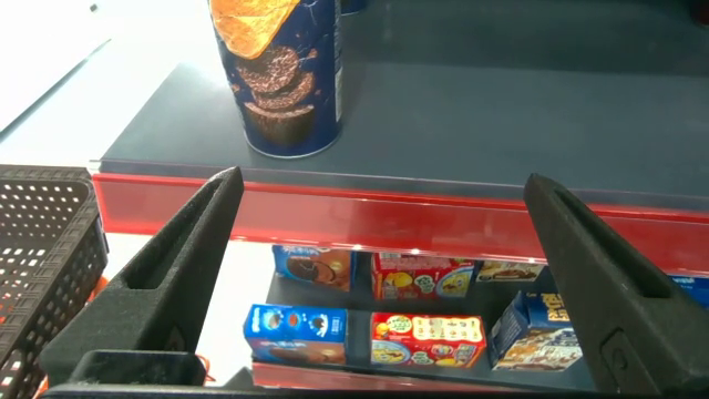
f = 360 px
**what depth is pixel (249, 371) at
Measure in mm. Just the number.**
523

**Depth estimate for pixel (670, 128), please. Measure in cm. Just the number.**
24.3

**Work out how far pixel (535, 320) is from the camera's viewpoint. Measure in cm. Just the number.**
40.6

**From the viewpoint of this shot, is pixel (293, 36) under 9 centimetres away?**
No

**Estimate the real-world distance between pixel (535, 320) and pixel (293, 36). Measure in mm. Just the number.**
393

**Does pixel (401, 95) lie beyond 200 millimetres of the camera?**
Yes

